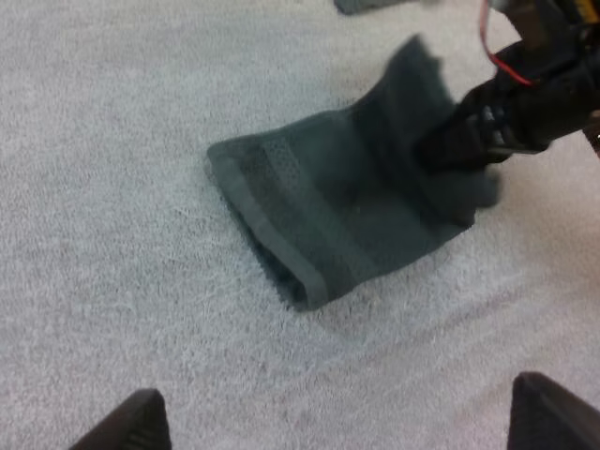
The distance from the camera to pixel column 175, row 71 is 0.399 m.
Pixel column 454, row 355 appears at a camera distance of 0.451 m.
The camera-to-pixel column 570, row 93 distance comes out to 0.342 m.
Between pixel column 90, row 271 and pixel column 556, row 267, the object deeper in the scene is pixel column 556, row 267.
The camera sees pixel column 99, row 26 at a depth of 0.380 m.
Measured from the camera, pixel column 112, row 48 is 0.380 m away.
